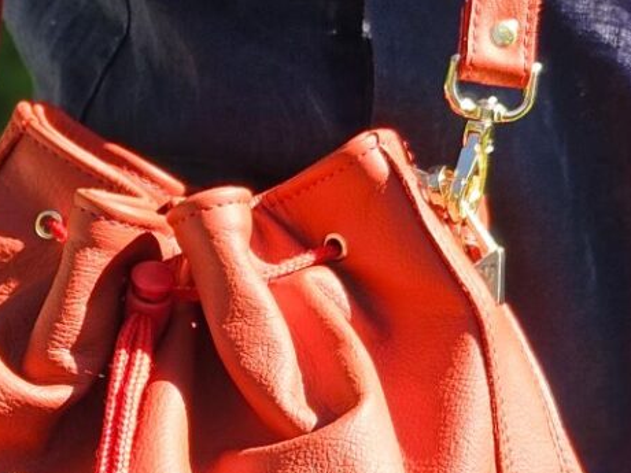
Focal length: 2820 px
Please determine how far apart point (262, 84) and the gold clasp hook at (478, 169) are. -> about 8.1 centimeters
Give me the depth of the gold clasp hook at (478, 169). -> about 87.6 centimeters
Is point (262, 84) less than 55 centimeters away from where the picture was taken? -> nope
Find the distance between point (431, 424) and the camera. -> about 87.0 centimeters
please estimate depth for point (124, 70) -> about 94.1 centimeters
